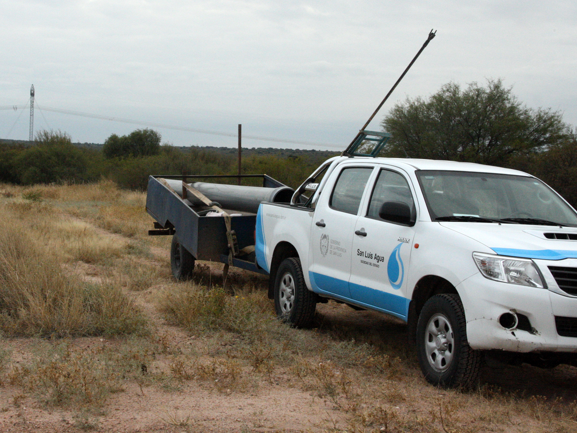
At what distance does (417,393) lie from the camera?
477 cm

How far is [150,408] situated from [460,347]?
2.34m

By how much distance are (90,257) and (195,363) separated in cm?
657

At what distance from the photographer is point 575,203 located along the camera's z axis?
52.8 ft

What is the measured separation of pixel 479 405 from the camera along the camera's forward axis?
4468 mm

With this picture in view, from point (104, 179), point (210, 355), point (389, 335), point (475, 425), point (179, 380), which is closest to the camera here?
point (475, 425)

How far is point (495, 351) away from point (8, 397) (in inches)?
144

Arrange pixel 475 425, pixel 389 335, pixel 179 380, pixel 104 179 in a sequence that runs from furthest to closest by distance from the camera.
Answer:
pixel 104 179
pixel 389 335
pixel 179 380
pixel 475 425

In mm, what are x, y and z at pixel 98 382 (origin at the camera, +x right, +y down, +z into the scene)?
(-1456, 1273, 4673)

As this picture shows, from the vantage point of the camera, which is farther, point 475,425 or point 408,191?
point 408,191

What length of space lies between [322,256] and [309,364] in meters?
1.36

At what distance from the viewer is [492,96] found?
71.4 feet

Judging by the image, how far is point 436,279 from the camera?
5.01 m

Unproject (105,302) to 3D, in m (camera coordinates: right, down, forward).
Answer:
(-2.02, 0.95, 6.75)

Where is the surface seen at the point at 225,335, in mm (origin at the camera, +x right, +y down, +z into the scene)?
(-675, 1263, 6463)

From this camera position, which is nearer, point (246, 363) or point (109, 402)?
point (109, 402)

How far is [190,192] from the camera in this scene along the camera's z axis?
1047 cm

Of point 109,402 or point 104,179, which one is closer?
point 109,402

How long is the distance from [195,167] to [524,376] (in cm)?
3025

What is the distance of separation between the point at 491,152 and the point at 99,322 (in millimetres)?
17072

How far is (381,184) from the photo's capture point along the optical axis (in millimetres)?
6044

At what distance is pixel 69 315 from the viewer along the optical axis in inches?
255

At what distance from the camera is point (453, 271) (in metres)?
4.67
